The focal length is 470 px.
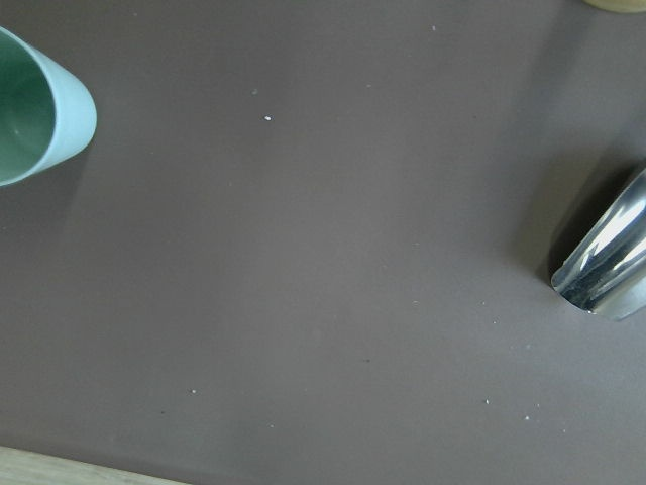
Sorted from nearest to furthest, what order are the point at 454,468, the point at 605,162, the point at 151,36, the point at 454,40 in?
1. the point at 151,36
2. the point at 454,40
3. the point at 605,162
4. the point at 454,468

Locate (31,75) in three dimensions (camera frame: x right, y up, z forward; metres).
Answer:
(-0.181, 0.103, 0.288)

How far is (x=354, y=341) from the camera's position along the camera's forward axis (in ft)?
1.151

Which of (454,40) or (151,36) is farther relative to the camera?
(454,40)

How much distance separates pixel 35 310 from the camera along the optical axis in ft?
1.048

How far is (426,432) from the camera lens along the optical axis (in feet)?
1.229

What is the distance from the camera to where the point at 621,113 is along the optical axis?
337 mm

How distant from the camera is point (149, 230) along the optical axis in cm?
31.7

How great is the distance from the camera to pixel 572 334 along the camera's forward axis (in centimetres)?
37.1

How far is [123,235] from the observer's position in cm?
31.6

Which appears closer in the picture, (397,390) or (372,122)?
(372,122)

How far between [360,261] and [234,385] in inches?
5.19

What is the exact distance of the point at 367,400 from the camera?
14.28 inches

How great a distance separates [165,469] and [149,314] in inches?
4.92

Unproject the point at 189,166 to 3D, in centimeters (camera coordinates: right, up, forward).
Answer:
(-9.0, 5.0, 31.1)

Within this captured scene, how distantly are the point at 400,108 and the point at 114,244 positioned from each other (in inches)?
8.45

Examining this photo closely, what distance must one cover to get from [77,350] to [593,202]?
1.280ft

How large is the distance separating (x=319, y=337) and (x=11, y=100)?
25.6 centimetres

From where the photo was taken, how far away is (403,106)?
0.319m

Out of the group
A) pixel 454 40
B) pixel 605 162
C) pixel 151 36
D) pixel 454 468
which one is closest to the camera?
pixel 151 36

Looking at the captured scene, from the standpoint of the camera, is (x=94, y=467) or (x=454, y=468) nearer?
(x=94, y=467)

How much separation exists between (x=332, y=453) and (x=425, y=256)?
0.566 ft

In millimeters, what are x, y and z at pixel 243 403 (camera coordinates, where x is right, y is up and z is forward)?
(-61, -122, 352)
